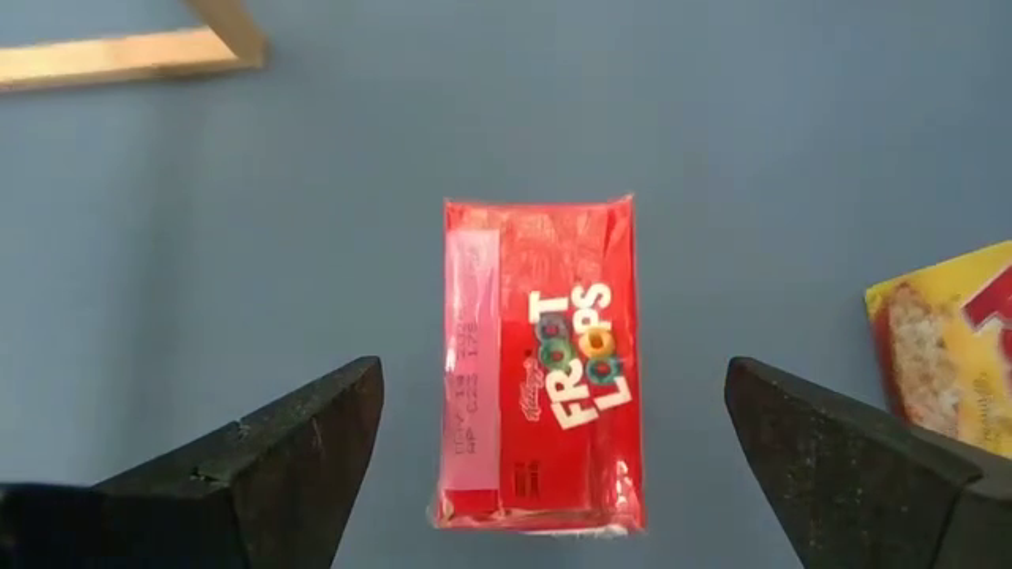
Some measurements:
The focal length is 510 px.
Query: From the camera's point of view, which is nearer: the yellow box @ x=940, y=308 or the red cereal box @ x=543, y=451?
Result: The closer one is the red cereal box.
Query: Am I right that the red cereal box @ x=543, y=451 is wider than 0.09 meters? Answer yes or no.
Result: no
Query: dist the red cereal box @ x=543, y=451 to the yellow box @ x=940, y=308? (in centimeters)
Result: Estimated: 16.1 centimeters.
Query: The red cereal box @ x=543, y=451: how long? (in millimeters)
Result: 68 millimeters end to end.
